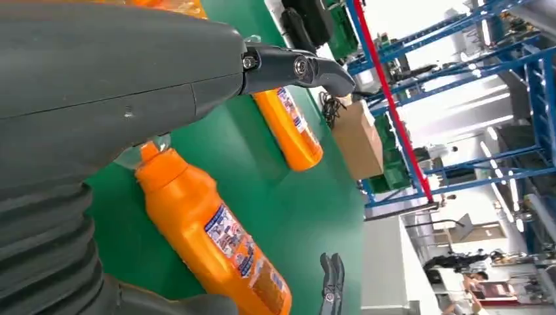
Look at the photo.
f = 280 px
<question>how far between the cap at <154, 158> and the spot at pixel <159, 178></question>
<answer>Measured point to point, the cap at <154, 158> and the spot at pixel <159, 178> are 0.021 m apart.</answer>
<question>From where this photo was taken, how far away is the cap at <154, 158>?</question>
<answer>The depth of the cap at <154, 158> is 0.285 m.</answer>
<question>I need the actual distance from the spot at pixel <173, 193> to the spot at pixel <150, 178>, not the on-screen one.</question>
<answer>The estimated distance from the spot at pixel <150, 178> to the spot at pixel <173, 193> is 0.027 m.</answer>
